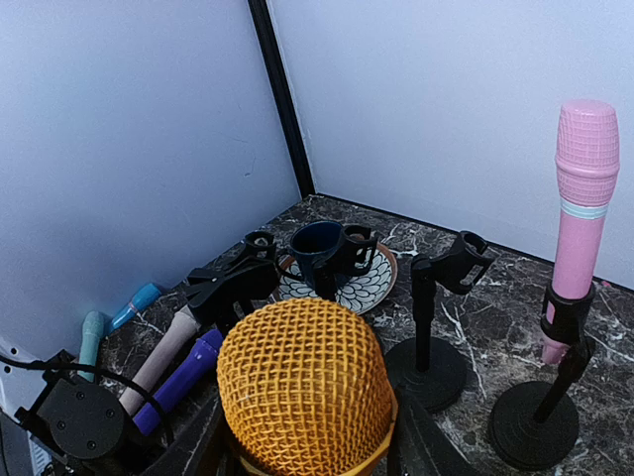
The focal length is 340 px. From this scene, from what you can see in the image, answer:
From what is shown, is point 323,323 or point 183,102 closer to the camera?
point 323,323

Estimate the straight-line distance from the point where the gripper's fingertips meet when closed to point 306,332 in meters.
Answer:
0.036

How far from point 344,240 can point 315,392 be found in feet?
0.915

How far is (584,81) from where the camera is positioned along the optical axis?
12.53 inches

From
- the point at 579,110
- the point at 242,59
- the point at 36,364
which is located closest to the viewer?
the point at 579,110

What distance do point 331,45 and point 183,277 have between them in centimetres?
59.3

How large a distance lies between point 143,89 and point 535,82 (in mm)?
674

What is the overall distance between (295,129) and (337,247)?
1.802 feet

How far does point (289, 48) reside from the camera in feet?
2.251

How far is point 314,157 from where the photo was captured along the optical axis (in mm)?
839

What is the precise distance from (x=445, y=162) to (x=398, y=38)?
23.6 cm

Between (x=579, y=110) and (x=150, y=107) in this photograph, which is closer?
(x=579, y=110)

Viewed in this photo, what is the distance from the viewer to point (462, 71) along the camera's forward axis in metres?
0.454

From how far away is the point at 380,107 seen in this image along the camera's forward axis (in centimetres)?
61.2

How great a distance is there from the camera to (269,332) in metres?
0.077

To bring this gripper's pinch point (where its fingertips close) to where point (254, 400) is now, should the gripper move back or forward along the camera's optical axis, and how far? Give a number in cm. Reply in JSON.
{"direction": "back", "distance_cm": 2.7}

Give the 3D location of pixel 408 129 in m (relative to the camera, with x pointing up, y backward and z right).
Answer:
(0.203, -0.592, 0.188)

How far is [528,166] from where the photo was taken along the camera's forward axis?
45.3 centimetres

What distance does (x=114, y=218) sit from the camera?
1.948ft

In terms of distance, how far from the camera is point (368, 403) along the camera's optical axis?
0.069 metres

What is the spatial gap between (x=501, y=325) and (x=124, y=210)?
68.7cm

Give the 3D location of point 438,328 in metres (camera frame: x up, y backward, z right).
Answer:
(-0.126, -0.441, 0.183)

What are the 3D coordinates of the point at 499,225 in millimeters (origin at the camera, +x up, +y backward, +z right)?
(24, -549, 348)

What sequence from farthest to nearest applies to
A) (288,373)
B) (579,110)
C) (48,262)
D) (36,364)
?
(48,262) → (36,364) → (579,110) → (288,373)

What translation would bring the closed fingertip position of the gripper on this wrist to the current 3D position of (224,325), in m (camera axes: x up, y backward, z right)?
(-0.025, -0.195, -0.075)

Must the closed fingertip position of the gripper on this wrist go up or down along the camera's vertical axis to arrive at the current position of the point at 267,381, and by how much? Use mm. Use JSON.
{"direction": "up", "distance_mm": 22}

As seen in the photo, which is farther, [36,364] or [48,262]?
[48,262]
